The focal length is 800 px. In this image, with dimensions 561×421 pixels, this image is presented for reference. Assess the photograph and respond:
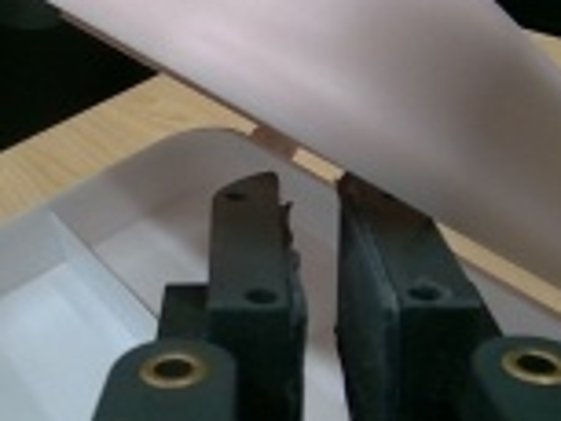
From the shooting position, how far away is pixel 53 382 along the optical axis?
26.0cm

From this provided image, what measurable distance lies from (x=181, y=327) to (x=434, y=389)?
0.089 ft

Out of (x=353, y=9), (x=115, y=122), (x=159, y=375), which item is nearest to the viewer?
(x=159, y=375)

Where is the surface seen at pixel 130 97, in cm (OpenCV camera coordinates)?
(-12.4, -9.4, 65.0)

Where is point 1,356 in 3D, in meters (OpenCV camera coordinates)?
(-0.096, 0.051, 0.273)

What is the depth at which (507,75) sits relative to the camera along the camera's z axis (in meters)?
0.114

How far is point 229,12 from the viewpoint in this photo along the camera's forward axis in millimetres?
117

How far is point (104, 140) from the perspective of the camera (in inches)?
23.55

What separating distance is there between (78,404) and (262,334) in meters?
0.192

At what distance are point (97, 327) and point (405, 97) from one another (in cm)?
19.2

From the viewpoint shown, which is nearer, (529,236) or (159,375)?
(159,375)

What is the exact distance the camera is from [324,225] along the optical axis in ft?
0.936

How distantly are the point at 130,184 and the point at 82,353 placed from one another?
0.242 feet

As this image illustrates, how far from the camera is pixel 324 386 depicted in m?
0.240

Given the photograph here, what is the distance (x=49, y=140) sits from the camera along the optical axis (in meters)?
0.613

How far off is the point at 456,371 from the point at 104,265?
0.684 ft

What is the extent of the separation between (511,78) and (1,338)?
0.722ft

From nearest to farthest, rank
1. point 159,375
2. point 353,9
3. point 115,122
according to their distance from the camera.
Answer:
1. point 159,375
2. point 353,9
3. point 115,122

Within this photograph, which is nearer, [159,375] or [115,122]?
[159,375]

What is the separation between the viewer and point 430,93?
111mm

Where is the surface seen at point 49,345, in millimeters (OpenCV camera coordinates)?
(-80, 47, 273)

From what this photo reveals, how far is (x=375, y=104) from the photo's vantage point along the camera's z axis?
111 millimetres
